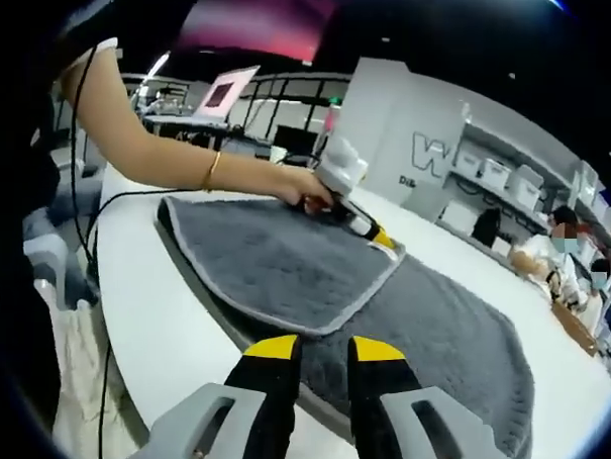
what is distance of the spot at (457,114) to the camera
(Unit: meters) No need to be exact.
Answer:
I'd estimate 1.93 m.
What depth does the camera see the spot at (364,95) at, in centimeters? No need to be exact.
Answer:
It's roughly 244 cm from the lens.
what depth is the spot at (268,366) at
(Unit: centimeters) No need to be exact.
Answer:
7 cm.
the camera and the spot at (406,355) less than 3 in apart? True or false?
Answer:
False
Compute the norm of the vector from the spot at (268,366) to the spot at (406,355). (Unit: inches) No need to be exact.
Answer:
I get 5 in.
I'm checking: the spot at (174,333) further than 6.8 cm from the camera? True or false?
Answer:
True
